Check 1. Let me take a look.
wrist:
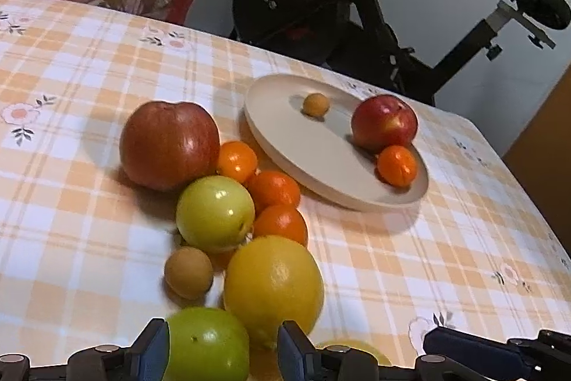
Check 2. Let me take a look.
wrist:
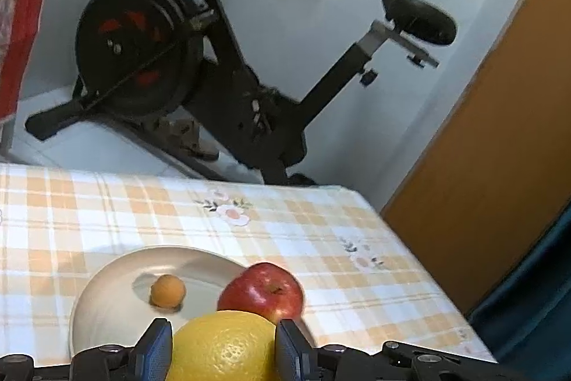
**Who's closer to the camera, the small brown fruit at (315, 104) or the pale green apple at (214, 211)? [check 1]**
The pale green apple, it seems.

